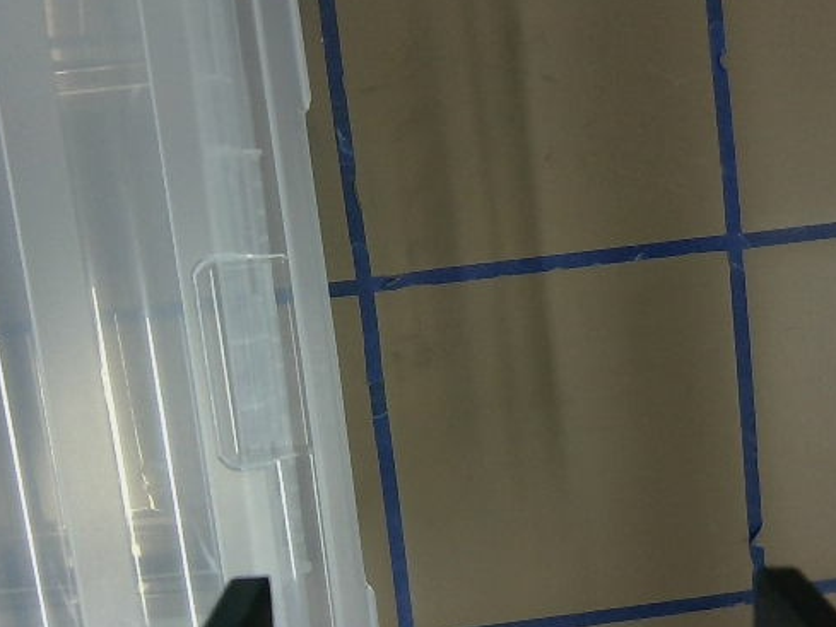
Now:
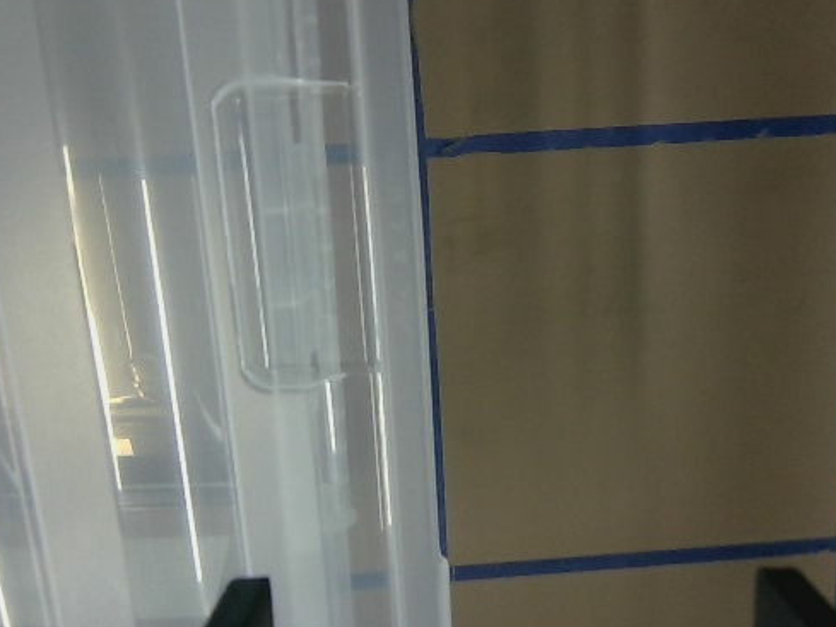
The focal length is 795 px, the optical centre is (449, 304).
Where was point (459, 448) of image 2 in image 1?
[416, 529]
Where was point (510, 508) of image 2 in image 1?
[464, 580]
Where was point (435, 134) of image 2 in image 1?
[379, 273]
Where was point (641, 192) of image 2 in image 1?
[548, 308]
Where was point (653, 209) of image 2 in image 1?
[559, 321]
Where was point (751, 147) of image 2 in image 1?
[631, 268]
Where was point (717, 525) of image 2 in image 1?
[644, 586]
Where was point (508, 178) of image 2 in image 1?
[440, 303]
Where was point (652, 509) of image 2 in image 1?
[586, 575]
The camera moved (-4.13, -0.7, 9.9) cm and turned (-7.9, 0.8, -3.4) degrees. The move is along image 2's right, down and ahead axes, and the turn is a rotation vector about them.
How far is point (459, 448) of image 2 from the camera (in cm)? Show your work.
In image 1: (416, 529)
Lens distortion: small
With the camera's turn undone = (416, 529) rotated by (7.9, -0.8, 3.4) degrees = (396, 412)
Parallax in x = 396 - 459 = -63 px
Pixels from centre = 396 - 449 = -53 px
Depth = (focal length * move right - pixels from centre * move ahead) / parallax = (795 * (-4.13) - (-53) * 9.9) / (-63) = (-3283.35 - (-524.7)) / (-63) = -2758.65 / (-63) = 43.8 cm
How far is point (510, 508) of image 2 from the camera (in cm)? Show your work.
In image 1: (464, 580)
Lens distortion: small
With the camera's turn undone = (464, 580) rotated by (7.9, -0.8, 3.4) degrees = (440, 462)
Parallax in x = 440 - 510 = -70 px
Pixels from centre = 440 - 449 = -9 px
Depth = (focal length * move right - pixels from centre * move ahead) / parallax = (795 * (-4.13) - (-9) * 9.9) / (-70) = (-3283.35 - (-89.1)) / (-70) = -3194.25 / (-70) = 45.6 cm
